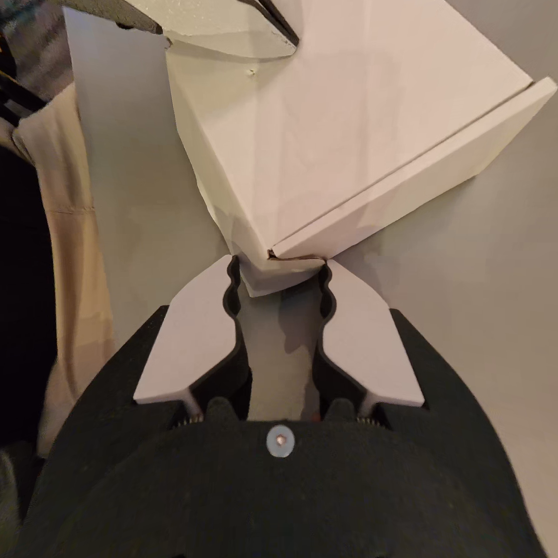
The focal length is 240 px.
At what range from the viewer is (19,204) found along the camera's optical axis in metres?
0.235

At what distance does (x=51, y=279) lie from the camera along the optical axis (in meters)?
0.235

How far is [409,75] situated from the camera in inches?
3.47

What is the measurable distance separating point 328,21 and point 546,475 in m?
0.218

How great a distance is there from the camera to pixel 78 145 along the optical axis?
0.279 m

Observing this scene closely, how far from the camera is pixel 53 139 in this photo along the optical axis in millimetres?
289

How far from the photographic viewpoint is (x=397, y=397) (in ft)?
0.201

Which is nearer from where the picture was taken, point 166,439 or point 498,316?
point 166,439

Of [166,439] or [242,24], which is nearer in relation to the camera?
[166,439]

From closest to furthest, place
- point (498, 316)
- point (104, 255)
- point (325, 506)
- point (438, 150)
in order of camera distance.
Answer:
point (325, 506) → point (438, 150) → point (498, 316) → point (104, 255)

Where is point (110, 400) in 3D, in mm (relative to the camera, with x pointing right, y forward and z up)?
(-42, 60, -31)

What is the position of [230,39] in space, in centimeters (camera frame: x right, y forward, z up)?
(-2.1, 10.1, 10.2)

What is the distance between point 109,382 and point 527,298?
170mm

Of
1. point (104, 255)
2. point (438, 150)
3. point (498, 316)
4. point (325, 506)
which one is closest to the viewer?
point (325, 506)

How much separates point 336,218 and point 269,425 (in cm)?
7.4

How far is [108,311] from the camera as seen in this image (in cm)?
23.5

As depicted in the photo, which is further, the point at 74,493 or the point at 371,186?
the point at 371,186

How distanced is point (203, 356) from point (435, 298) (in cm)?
11.9

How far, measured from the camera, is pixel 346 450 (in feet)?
0.157

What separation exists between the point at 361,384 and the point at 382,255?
9.1cm

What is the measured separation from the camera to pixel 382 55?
0.093m

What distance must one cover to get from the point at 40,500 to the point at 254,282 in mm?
99

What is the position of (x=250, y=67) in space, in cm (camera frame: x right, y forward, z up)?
(-1.4, 11.4, 10.2)
